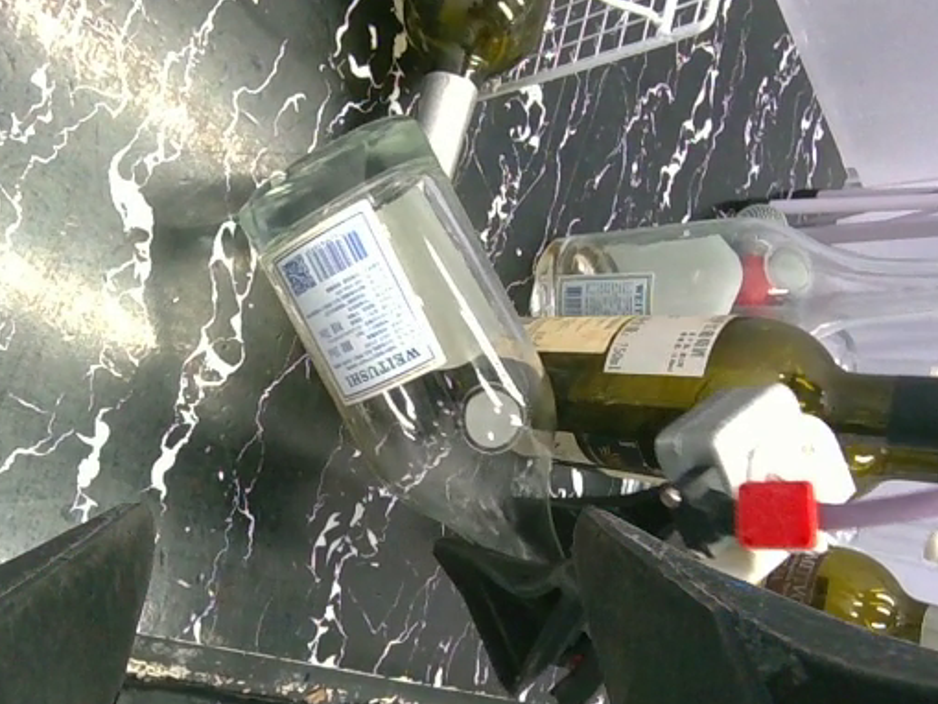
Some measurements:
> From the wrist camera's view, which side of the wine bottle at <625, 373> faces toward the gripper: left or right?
Left
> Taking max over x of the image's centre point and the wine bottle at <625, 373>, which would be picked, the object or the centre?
The object
